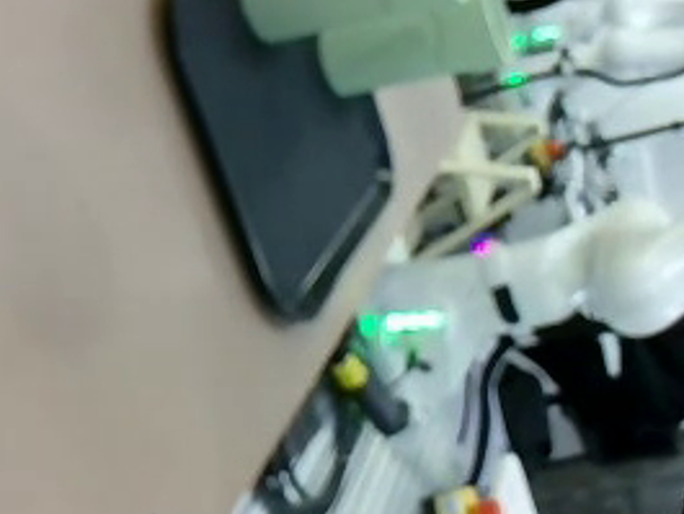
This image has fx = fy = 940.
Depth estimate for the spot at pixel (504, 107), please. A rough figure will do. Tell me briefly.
Roughly 290 centimeters.
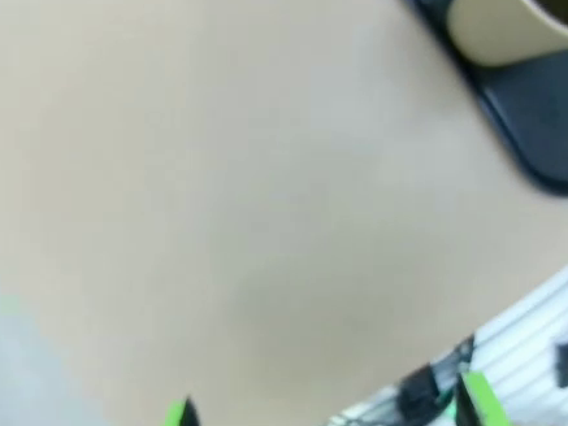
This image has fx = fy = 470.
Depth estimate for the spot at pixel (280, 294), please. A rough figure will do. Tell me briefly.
Roughly 38 centimeters.
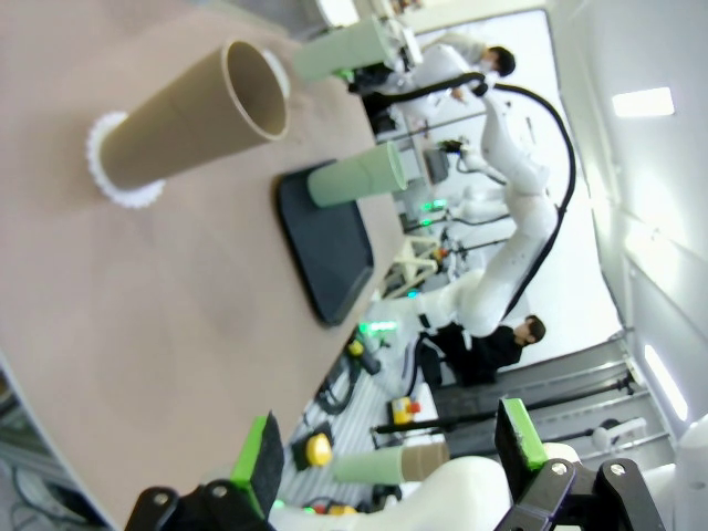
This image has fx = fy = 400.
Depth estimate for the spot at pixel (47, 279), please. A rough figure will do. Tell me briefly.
Roughly 24 centimeters.
